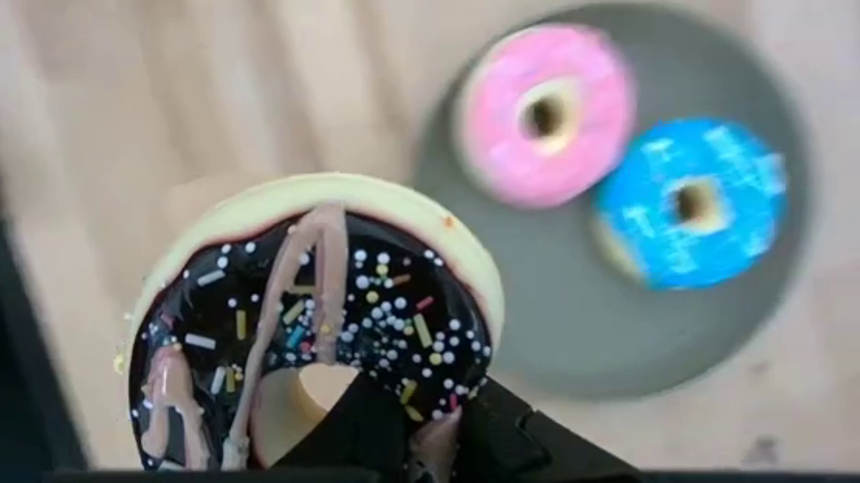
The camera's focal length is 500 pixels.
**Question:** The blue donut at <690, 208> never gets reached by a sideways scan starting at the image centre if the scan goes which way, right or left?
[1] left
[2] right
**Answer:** [1] left

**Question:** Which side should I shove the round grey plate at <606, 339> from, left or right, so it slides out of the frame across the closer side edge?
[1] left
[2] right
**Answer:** [1] left

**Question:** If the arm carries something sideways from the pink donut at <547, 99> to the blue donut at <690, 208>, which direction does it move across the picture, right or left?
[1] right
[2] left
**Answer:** [1] right

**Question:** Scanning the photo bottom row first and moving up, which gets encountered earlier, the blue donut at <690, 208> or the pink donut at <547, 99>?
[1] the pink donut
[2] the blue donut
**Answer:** [2] the blue donut

